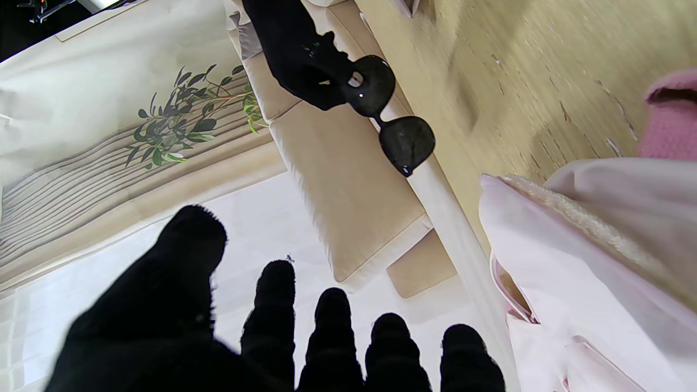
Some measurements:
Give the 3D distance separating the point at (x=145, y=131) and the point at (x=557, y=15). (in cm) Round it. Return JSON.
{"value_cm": 77}
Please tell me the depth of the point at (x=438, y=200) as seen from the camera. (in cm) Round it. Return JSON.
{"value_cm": 58}
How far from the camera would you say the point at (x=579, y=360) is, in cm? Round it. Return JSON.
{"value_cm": 28}
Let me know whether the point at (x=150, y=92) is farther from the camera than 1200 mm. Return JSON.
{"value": false}
